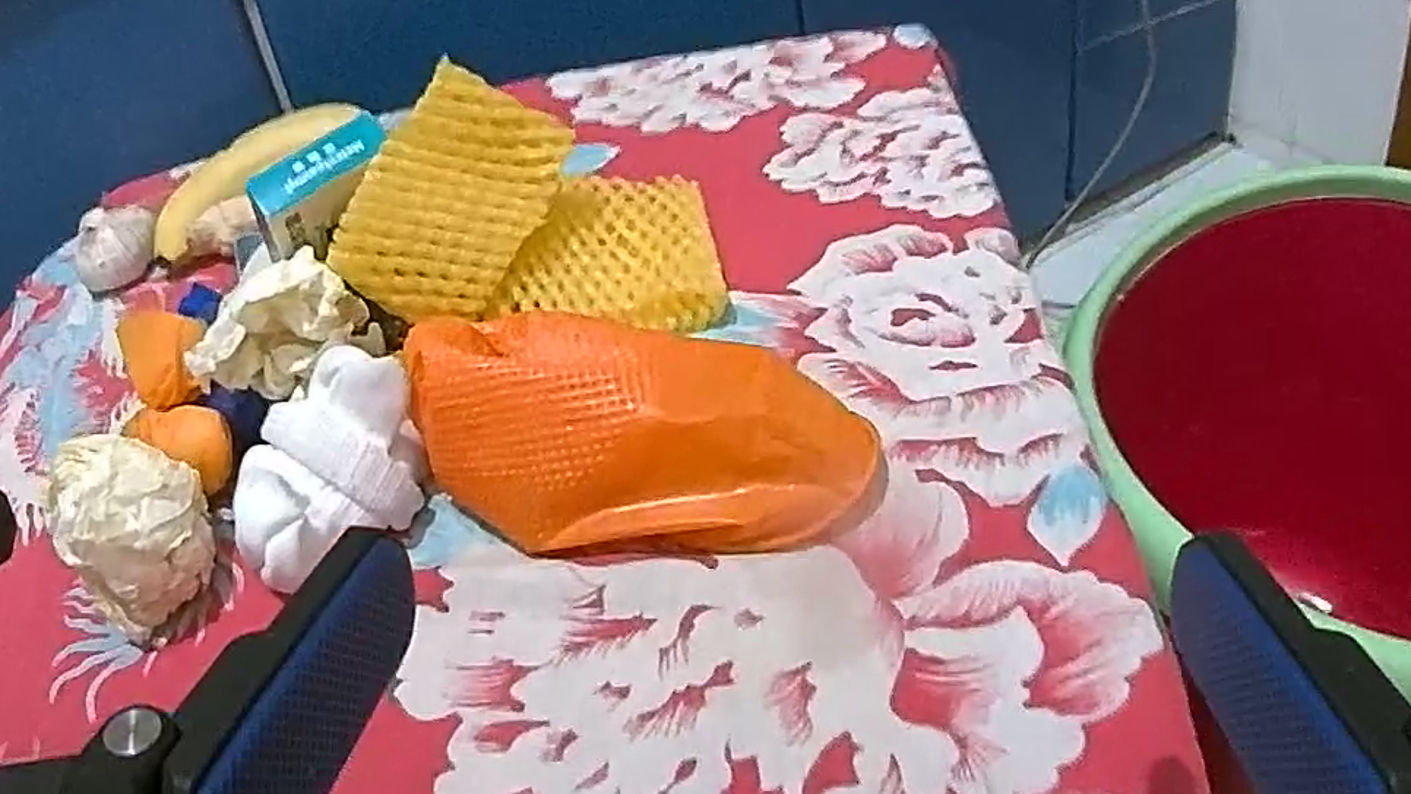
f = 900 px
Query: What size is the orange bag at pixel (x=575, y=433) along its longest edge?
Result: approx. 4.7 inches
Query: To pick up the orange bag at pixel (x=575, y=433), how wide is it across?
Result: approx. 2.2 inches
